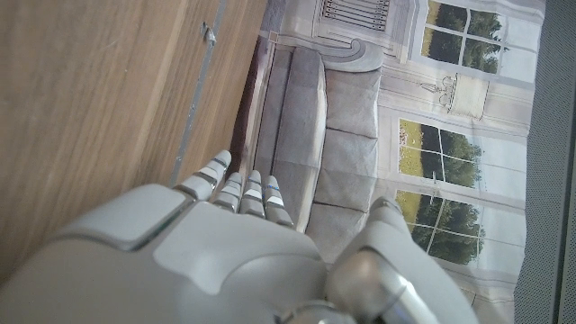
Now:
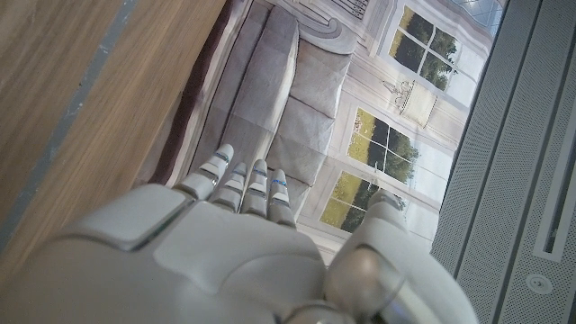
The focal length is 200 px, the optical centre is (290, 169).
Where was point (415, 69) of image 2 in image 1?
[455, 61]
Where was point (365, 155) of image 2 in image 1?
[419, 167]
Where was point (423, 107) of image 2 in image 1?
[474, 98]
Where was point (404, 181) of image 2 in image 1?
[471, 185]
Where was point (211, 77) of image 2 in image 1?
[252, 131]
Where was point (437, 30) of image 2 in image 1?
[472, 12]
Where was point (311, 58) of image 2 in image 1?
[341, 83]
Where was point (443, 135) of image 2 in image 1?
[507, 121]
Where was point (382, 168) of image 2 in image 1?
[442, 177]
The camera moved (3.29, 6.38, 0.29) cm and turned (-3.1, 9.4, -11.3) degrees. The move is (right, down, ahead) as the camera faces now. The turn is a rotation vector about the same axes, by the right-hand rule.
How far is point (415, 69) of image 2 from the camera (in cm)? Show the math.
Match in image 1: (455, 61)
Lens distortion: small, but non-square pixels can throw off triangulation
Depth ≈ 67.6 cm
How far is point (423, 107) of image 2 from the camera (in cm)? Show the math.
Match in image 1: (474, 98)
Lens distortion: small, but non-square pixels can throw off triangulation
Depth ≈ 70.0 cm
